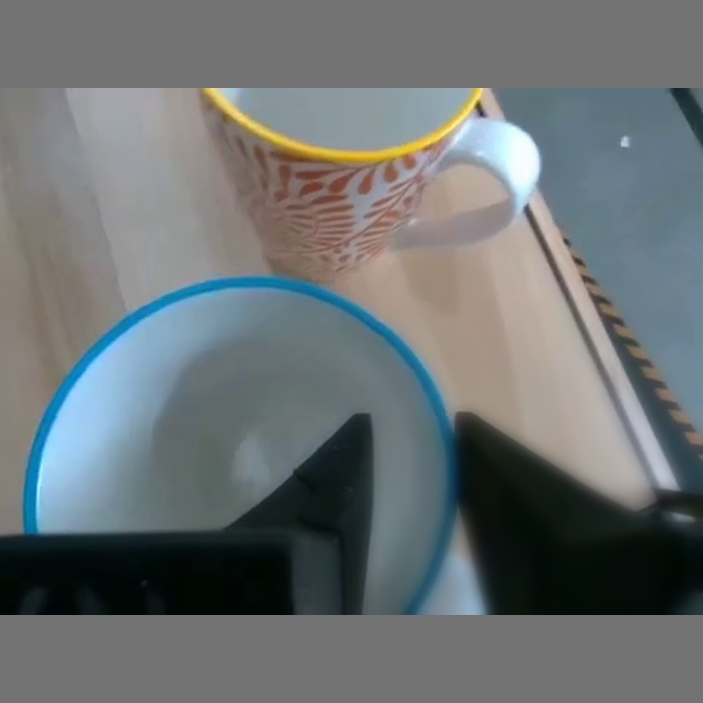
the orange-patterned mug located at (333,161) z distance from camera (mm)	117
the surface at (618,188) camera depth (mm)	1340
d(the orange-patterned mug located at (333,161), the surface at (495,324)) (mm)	131
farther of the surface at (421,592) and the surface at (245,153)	surface at (245,153)
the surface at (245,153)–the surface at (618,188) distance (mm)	1515
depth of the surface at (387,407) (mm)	114
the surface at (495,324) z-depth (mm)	221
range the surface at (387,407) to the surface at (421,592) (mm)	40
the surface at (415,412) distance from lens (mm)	107
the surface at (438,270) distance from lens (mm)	226
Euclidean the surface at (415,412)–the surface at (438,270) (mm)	133
